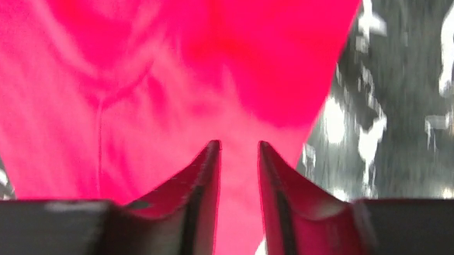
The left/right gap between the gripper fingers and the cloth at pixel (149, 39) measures 4.8 cm to the left.
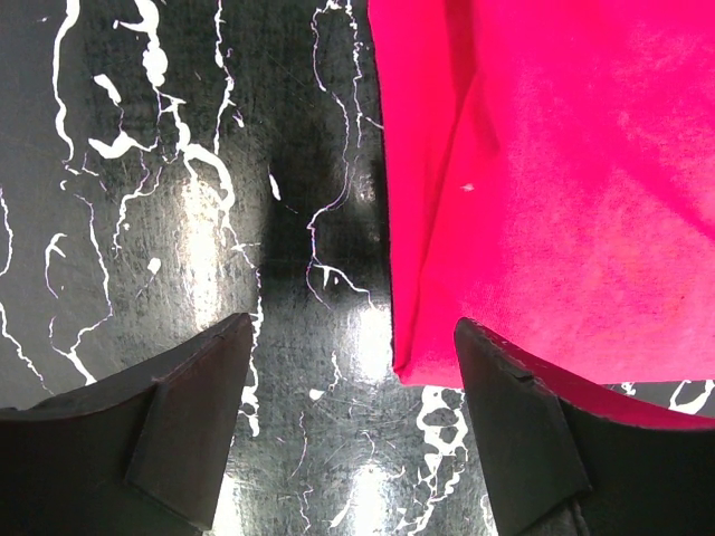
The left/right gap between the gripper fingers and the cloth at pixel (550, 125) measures 7.6 cm to the right.
